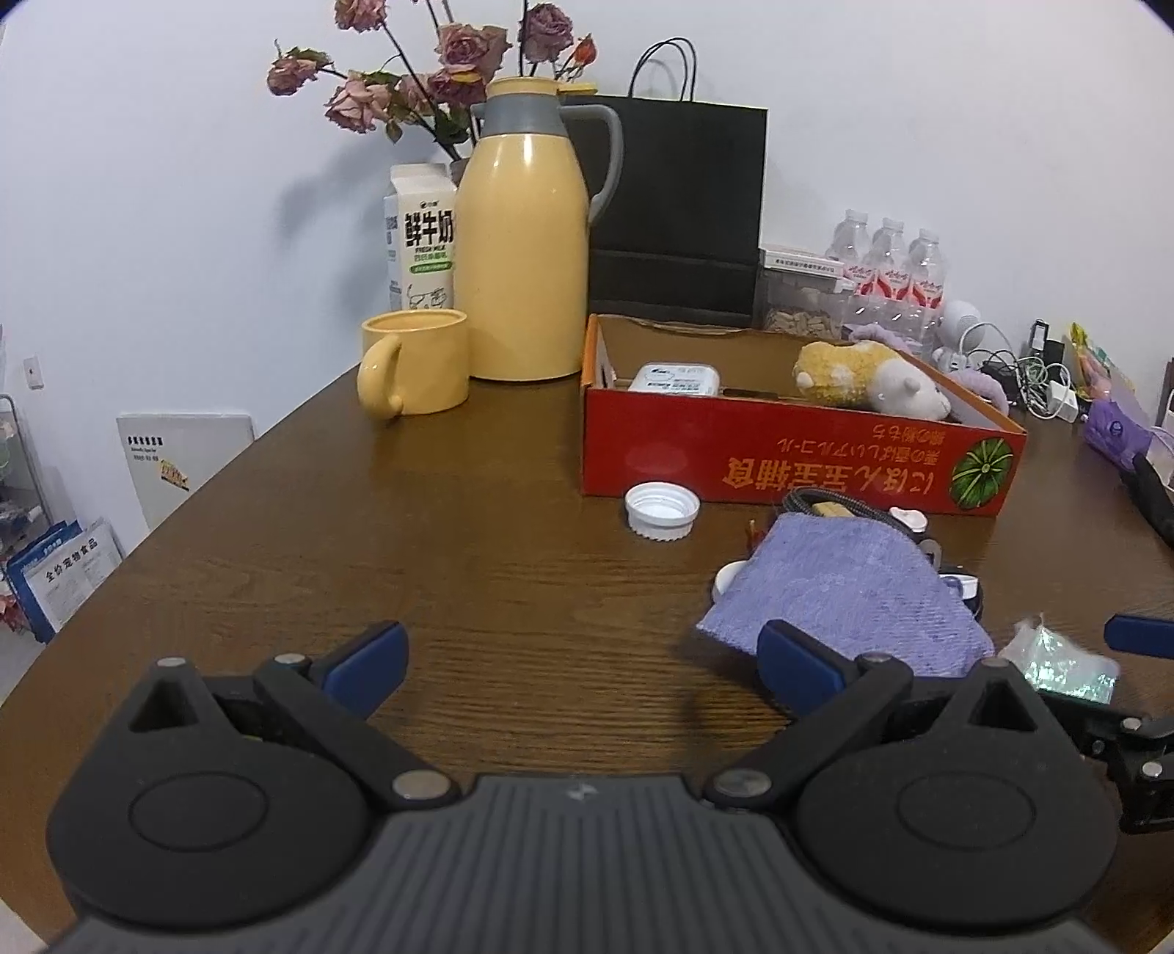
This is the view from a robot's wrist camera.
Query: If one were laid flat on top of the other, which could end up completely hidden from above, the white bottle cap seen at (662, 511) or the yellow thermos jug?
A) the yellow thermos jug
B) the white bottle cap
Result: B
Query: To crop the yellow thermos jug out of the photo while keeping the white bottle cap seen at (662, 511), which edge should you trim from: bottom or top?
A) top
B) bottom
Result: A
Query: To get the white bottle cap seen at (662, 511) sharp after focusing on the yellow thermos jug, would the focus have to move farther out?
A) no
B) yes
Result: A
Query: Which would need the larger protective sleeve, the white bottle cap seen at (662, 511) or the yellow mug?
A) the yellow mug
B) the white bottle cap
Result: A
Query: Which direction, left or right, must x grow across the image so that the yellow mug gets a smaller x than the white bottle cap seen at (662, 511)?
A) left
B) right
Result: B
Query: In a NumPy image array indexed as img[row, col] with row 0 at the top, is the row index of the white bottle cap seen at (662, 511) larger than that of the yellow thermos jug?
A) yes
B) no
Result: A
